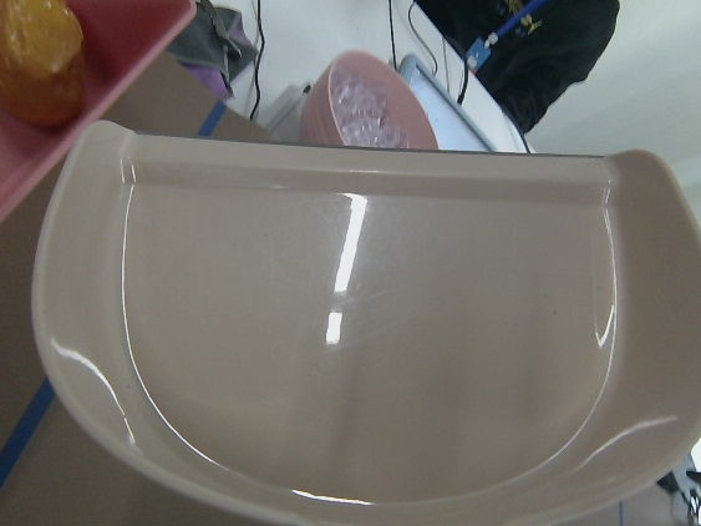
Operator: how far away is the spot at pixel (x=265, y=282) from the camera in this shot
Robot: 23.1 cm
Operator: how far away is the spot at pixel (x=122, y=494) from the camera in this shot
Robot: 36.8 cm
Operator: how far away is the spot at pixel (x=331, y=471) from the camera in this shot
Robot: 20.3 cm
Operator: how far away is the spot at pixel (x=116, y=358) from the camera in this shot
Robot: 20.7 cm
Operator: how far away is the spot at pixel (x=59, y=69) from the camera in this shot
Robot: 37.0 cm
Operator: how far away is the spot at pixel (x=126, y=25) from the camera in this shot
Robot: 41.2 cm
